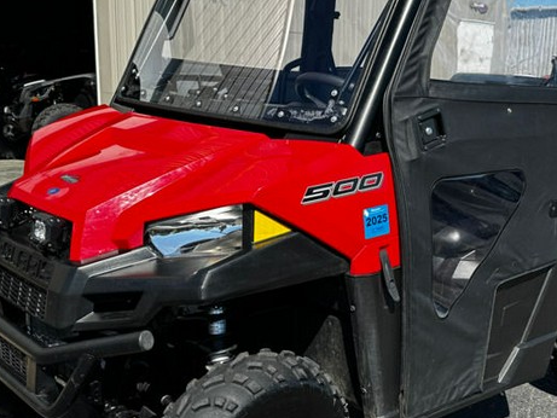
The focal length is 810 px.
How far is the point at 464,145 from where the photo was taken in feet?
9.73

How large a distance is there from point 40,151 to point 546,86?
2068 mm

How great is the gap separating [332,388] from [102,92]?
9.85 metres

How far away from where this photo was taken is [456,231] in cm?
312

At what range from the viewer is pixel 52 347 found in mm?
2524

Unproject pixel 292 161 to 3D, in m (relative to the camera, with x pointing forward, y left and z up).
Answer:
(2.62, -0.05, 0.15)

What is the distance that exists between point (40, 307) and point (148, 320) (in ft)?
1.33

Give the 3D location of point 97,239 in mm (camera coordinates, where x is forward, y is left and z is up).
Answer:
(2508, 558, -96)

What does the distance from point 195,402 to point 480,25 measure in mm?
1718

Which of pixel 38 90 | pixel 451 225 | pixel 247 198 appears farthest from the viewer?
pixel 38 90

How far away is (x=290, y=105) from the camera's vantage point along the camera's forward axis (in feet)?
9.44

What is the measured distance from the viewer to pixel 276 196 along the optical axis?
255 cm

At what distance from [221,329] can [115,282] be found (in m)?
0.44

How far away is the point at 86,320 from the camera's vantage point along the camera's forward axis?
8.19 ft

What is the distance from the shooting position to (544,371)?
360 centimetres

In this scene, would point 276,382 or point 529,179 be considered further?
point 529,179

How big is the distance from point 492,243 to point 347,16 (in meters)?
1.06

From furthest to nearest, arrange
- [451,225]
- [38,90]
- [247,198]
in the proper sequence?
1. [38,90]
2. [451,225]
3. [247,198]

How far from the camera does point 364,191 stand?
2.71 metres

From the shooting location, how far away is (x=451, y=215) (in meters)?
3.08

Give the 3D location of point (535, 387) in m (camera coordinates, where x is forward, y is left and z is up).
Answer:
(4.35, -1.40, -0.97)

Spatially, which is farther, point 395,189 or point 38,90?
point 38,90

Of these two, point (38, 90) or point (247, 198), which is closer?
point (247, 198)
